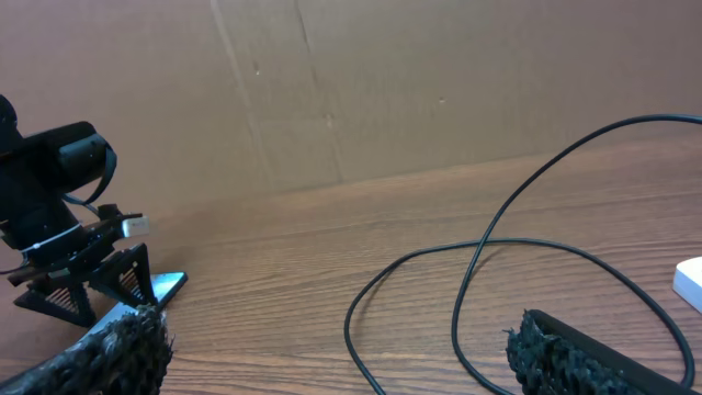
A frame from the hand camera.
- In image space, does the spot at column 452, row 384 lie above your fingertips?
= no
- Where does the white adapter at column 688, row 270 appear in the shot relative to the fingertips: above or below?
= above
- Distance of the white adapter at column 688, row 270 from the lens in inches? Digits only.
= 10.8
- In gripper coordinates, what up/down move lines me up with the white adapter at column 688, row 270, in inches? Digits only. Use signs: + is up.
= -3.8
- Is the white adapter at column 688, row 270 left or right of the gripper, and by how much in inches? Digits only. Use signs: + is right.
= 10.4
